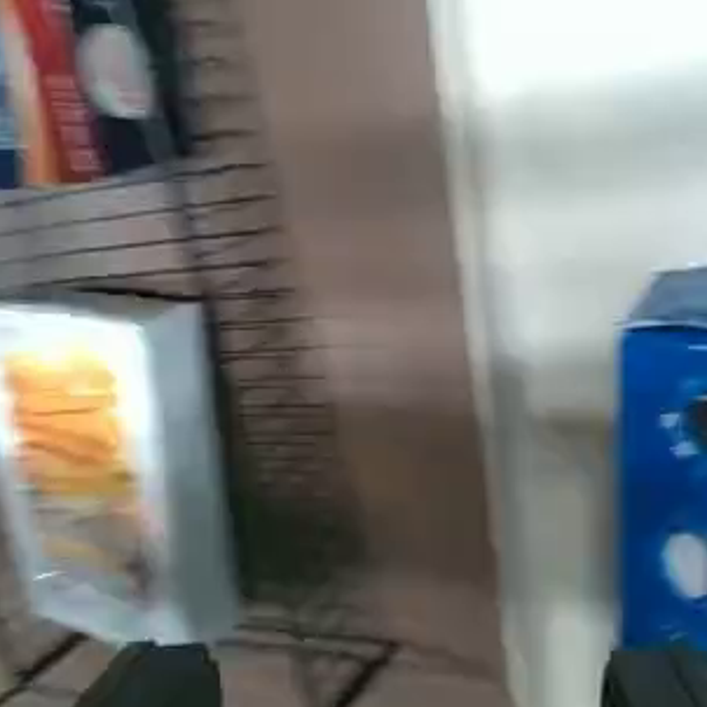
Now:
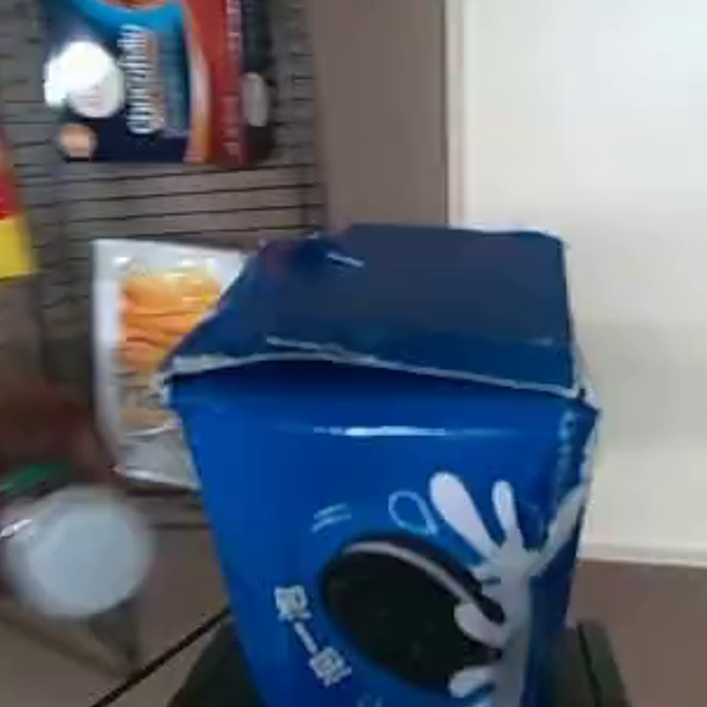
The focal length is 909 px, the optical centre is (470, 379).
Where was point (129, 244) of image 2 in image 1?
[1, 309]
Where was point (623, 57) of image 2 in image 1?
out of view
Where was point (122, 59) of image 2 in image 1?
out of view
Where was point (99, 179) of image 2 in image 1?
out of view
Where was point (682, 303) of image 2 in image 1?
out of view
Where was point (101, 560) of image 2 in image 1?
out of view
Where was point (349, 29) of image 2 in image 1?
out of view
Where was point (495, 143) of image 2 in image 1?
[530, 104]
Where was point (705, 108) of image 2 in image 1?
out of view
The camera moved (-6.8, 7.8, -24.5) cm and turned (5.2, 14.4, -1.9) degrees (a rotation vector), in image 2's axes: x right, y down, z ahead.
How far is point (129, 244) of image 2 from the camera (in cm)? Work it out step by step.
In image 1: (1, 309)
Lens distortion: small
With the camera's turn undone = (1, 309) rotated by (-5.2, -14.4, 1.9) degrees = (-335, 364)
Disparity in x = -335 - 129 = -464 px
Pixels from centre = -335 - 470 = -805 px
Depth = (focal length * move right - pixels from centre * move ahead) / disparity = (909 * (-6.8) - (-805) * (-24.5)) / (-464) = (-6181.2 - 19722.5) / (-464) = -25903.7 / (-464) = 55.8 cm
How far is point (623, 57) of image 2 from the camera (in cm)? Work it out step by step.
In image 1: out of view, so can't triangulate
Estimated depth ~ 52.2 cm
